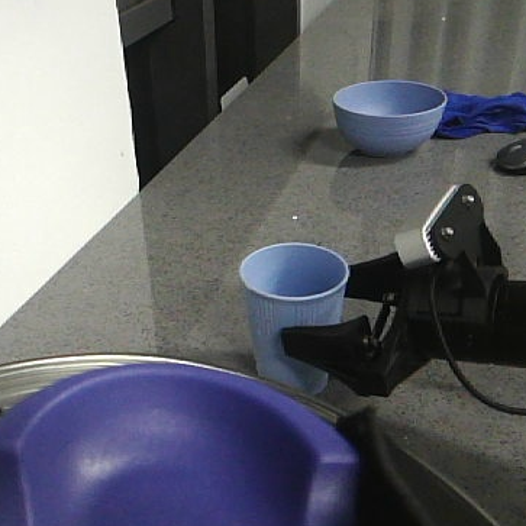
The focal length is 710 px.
Prompt: If this photo were placed immediately to the right of another photo, would the blue cloth @ x=470, y=115 be closer to the join than to this photo's outer edge?
Response: No

Prompt: The blue bowl @ x=386, y=118 would vanish from the frame earliest under a pan in which direction, right or left?
Response: Left

